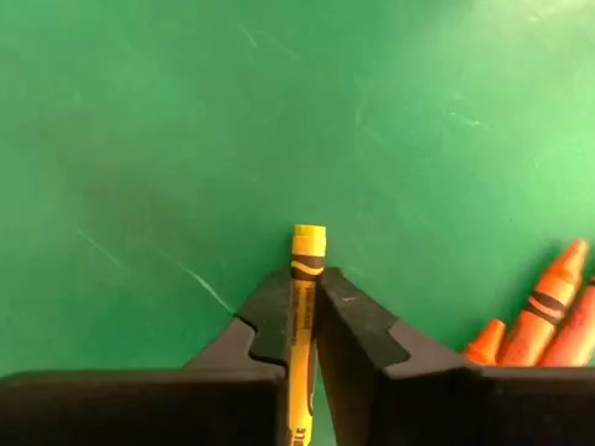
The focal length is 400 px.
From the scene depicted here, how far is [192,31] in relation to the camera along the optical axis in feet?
0.36

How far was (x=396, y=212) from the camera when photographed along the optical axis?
112mm

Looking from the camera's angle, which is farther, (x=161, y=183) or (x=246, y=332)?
(x=161, y=183)

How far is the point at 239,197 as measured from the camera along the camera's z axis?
0.353ft

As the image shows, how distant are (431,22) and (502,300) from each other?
3.17 inches

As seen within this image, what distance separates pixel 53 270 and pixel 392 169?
9.4 cm

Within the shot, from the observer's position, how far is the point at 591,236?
4.61 inches

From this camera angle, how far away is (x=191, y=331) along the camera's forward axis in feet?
0.34

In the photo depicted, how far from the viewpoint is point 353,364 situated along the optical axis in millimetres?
73

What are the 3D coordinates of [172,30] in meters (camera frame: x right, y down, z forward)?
(-0.034, -0.053, 0.108)

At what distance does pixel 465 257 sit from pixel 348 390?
0.183 feet

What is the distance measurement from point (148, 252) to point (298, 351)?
46mm

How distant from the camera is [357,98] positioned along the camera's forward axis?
11.3cm

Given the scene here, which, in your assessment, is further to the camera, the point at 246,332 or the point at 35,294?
the point at 35,294

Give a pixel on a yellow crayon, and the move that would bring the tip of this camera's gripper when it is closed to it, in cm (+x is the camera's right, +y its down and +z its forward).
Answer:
[306,268], offset (-0.2, -0.6, -0.8)

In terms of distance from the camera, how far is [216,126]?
0.11 meters

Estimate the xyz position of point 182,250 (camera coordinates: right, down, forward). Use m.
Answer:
(-0.030, 0.007, 0.105)
